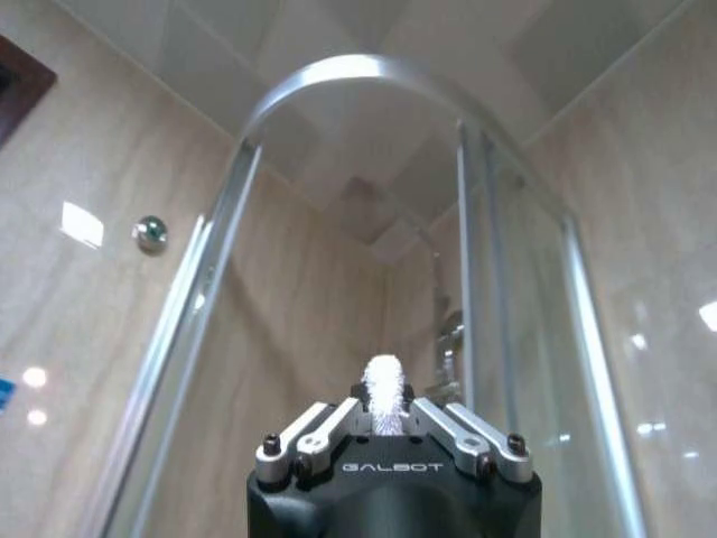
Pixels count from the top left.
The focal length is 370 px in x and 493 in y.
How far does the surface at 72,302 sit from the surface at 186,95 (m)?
It comes to 0.732 m.

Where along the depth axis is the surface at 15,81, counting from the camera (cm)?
110.6 cm.

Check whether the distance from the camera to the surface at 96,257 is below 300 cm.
Yes

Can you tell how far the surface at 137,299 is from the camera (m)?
Estimated at 1.116 m.

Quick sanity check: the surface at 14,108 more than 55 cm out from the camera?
Yes

